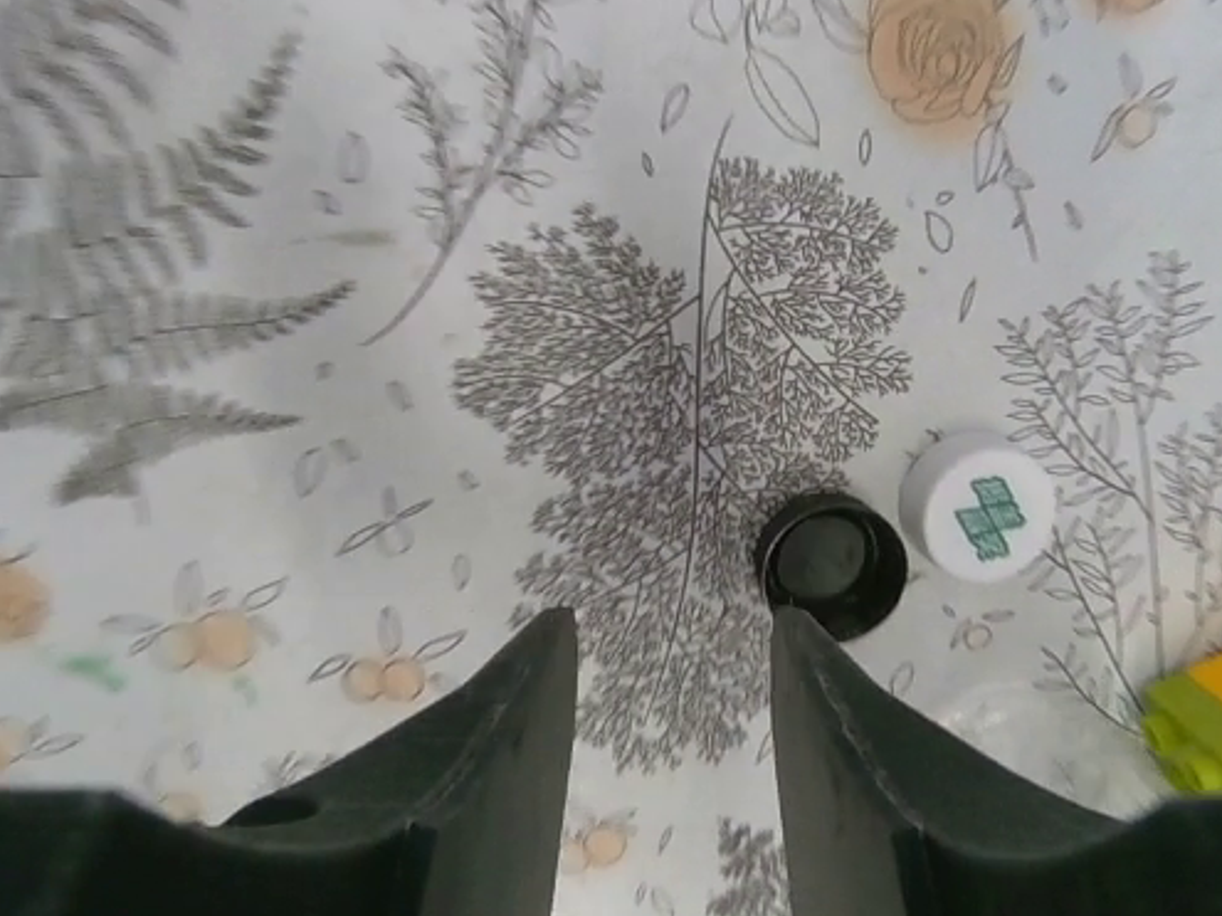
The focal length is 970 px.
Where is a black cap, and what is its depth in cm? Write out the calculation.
Position in the image: (825, 556)
Endpoints: (767, 526), (899, 598)
Size in pixels = sqrt((899 - 767)^2 + (598 - 526)^2) = 150 px
True size: about 3.3 cm
Depth = focal length * true size / size in pixels = 970 * 3.3 / 150 = 21.3 cm
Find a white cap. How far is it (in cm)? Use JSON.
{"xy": [981, 504], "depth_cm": 20.1}
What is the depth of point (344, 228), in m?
0.179
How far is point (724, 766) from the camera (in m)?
0.220
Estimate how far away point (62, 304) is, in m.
0.177
